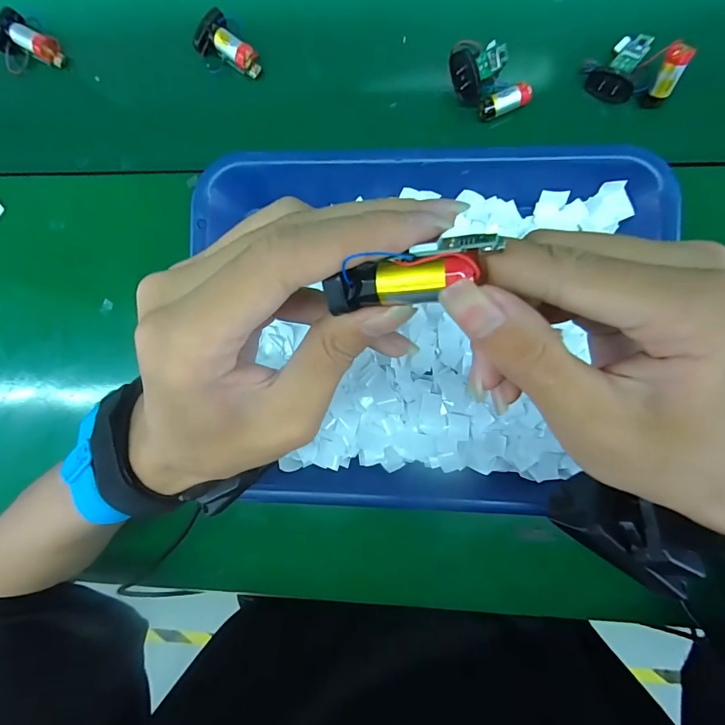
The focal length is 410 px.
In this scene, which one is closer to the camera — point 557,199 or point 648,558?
point 648,558

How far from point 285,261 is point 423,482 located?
24.6cm

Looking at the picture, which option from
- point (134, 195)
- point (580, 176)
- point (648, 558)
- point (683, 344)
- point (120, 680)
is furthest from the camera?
point (134, 195)

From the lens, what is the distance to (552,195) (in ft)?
1.01

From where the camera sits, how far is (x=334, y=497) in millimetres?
312

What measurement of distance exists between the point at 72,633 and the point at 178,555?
7.6cm

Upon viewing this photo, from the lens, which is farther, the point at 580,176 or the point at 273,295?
the point at 580,176

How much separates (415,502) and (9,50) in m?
0.49

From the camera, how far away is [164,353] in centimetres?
11.4

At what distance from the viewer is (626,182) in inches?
11.42

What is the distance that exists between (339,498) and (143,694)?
6.21 inches

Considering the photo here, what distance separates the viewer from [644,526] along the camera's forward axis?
179 millimetres

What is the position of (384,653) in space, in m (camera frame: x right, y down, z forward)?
(0.015, 0.197, 0.281)

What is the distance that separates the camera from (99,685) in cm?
23.0

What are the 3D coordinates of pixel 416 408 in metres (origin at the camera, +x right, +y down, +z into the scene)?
(0.041, 0.034, 0.310)

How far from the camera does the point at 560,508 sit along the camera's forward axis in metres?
0.20

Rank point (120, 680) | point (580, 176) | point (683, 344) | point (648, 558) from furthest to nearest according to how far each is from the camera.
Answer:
point (580, 176) → point (120, 680) → point (648, 558) → point (683, 344)

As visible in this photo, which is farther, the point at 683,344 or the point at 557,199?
the point at 557,199

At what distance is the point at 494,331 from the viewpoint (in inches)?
4.68

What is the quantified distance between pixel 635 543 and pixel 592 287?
0.13 m

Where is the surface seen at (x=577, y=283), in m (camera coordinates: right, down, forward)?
(0.059, -0.022, 0.113)

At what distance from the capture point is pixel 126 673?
0.803ft

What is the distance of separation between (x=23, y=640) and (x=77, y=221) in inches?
12.12
